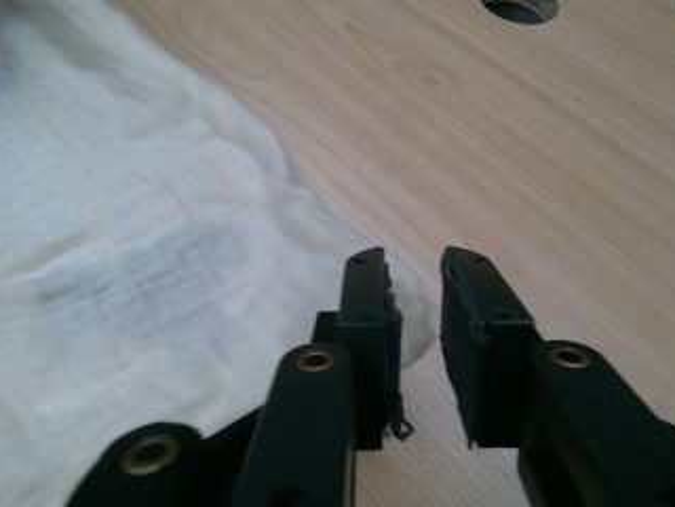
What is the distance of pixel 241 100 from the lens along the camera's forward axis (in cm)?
22.2

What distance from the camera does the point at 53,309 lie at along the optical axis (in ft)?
0.561

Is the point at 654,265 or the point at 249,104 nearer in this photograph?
the point at 654,265

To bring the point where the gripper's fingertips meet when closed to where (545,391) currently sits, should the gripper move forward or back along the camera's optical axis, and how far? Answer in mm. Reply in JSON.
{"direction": "back", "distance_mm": 48}

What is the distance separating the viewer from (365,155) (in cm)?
20.9

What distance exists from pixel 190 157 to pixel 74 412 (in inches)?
4.27

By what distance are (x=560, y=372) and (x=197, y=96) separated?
0.208 m

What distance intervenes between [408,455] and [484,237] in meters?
0.093

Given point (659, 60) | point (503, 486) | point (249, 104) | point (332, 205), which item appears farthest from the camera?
point (659, 60)

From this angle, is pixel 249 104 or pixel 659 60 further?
pixel 659 60

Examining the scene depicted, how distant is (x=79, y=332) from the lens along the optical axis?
167 mm

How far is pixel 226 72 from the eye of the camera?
0.231m

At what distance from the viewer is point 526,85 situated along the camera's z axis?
0.770 ft

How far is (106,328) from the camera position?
0.553 ft

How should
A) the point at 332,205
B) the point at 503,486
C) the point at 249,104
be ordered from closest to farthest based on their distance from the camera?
the point at 503,486 < the point at 332,205 < the point at 249,104

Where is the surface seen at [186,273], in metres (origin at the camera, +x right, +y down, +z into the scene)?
(-0.057, 0.008, 0.179)

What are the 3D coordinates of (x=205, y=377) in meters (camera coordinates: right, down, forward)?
(-0.045, 0.042, 0.161)

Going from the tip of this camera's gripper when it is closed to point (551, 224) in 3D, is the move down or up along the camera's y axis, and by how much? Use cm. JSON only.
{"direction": "up", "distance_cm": 2.1}

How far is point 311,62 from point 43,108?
12.5cm

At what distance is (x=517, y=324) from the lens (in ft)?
0.232

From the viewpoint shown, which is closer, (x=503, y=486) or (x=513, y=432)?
(x=513, y=432)

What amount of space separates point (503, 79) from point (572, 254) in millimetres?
106

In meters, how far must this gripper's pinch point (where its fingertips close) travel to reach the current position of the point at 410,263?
0.073

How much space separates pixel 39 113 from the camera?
21.5cm

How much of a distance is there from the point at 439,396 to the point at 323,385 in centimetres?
10.7

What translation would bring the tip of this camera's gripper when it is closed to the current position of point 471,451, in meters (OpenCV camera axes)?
(0.027, 0.058, 0.039)

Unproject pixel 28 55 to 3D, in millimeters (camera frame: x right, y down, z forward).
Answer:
(-148, -95, 232)
